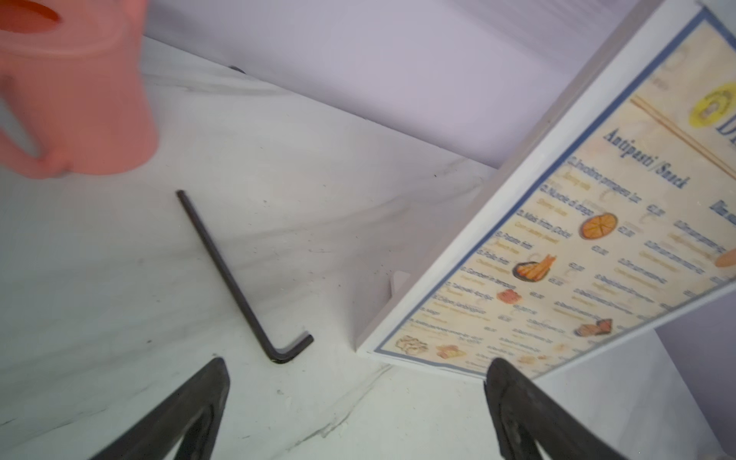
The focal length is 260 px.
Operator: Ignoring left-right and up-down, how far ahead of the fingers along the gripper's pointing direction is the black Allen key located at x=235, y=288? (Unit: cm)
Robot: 13.4
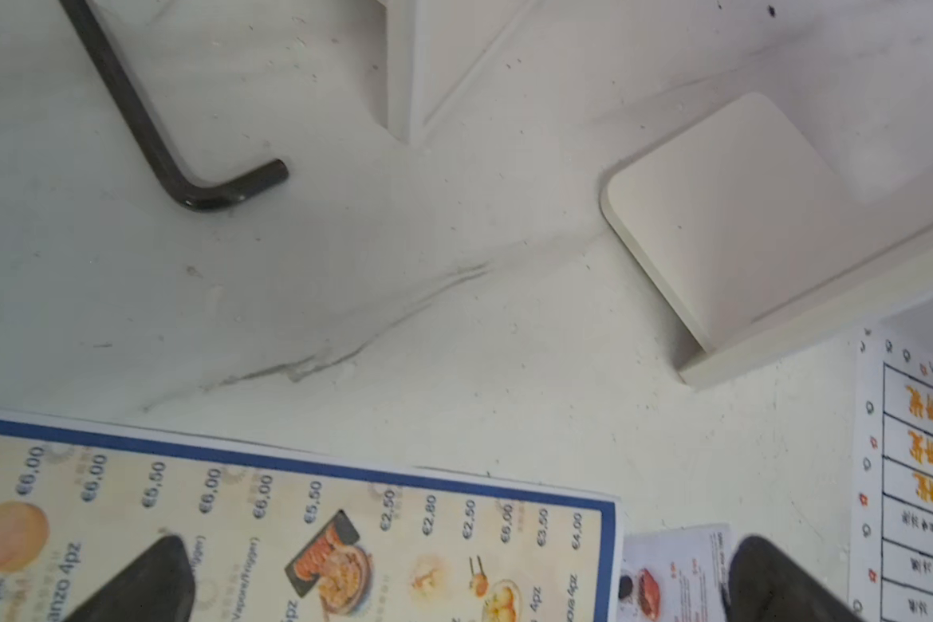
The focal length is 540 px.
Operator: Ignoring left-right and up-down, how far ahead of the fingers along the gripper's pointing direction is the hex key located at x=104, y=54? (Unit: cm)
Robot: 14.7
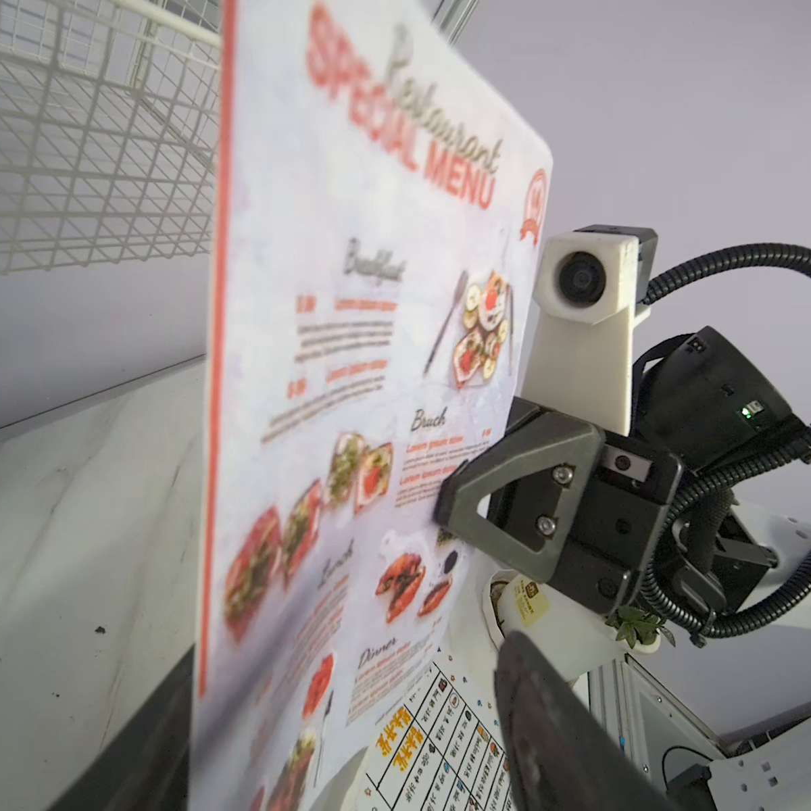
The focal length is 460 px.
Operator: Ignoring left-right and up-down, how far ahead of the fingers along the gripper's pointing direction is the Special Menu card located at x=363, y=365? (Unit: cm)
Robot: 1.9
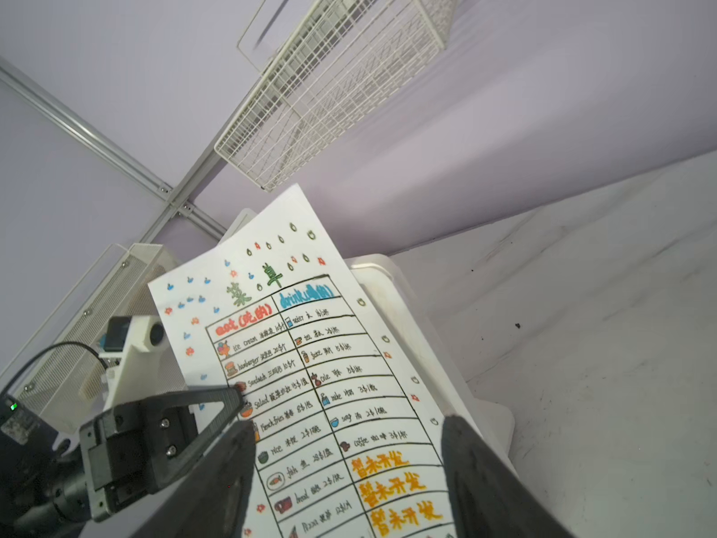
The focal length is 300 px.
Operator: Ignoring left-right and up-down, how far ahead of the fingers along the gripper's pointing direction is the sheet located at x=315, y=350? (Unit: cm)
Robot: 12.5
